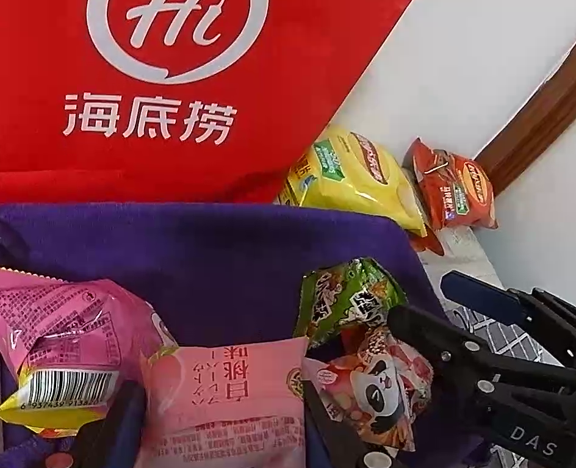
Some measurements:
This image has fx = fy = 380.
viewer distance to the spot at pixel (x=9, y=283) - 12 cm
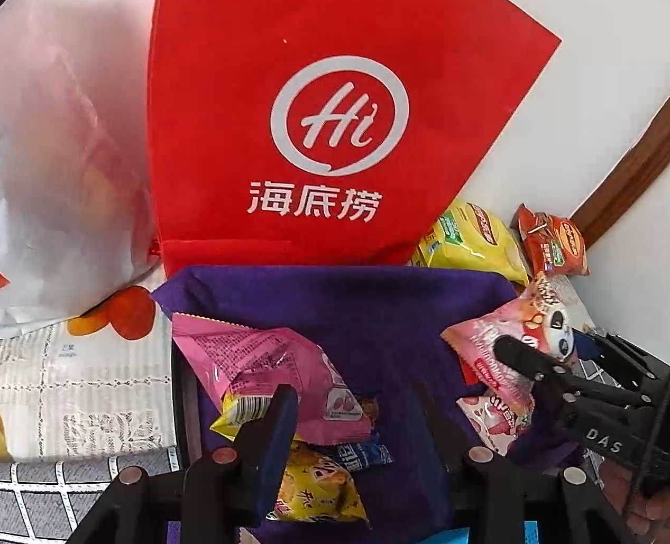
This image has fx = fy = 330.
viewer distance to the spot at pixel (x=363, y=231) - 26 cm
